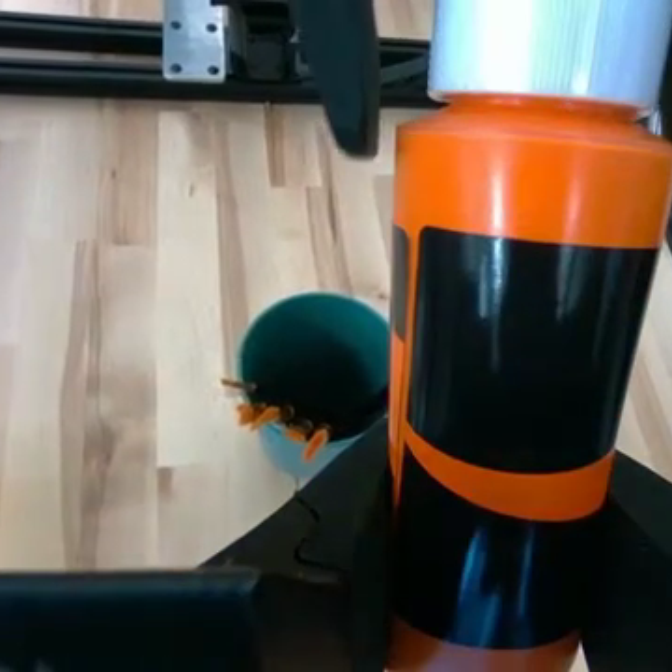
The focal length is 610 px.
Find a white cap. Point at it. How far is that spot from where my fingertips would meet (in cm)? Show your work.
Where the fingertips would meet: pixel (473, 447), depth: about 11.0 cm
White cap: pixel (538, 47), depth: about 6.1 cm
Forward = object depth - fingertip depth = 6.1 - 11.0 = -4.9 cm
Right of the fingertips: about 0.2 cm
Down from the fingertips: about -4.9 cm
Distance = sqrt(forward^2 + right^2 + down^2) = sqrt((-4.9)^2 + 0.2^2 + (-4.9)^2) = 6.9 cm
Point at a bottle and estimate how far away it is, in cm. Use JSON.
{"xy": [534, 170], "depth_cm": 6.1}
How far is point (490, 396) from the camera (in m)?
0.069
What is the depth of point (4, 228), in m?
0.432
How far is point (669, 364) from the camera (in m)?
0.507
